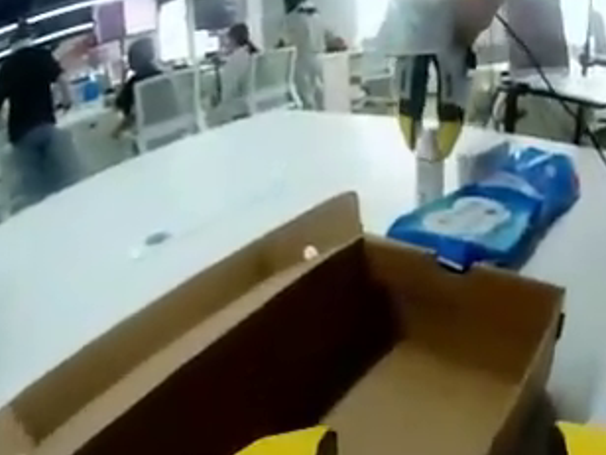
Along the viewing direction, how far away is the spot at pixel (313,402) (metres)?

0.28 m

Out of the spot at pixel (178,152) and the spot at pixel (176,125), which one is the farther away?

the spot at pixel (176,125)

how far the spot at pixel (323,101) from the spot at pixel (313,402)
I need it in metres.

4.08 m

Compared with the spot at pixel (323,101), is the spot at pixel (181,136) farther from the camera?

nope

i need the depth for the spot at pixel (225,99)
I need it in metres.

3.26 m

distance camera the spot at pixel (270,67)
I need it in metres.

3.16 m

